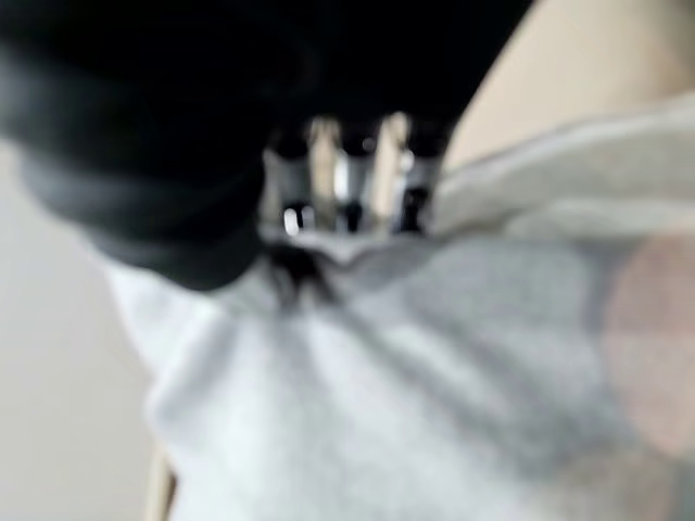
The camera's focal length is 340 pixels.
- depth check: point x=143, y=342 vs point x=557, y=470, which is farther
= point x=143, y=342
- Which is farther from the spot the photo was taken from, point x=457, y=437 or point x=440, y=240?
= point x=440, y=240
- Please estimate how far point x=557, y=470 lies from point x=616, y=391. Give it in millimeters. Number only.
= 29
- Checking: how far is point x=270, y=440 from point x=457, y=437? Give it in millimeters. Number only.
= 55
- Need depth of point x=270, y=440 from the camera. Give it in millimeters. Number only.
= 105
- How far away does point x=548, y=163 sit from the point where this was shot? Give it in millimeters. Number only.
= 140
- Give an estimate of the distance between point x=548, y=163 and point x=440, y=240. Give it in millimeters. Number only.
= 62
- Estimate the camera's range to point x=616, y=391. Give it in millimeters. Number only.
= 99
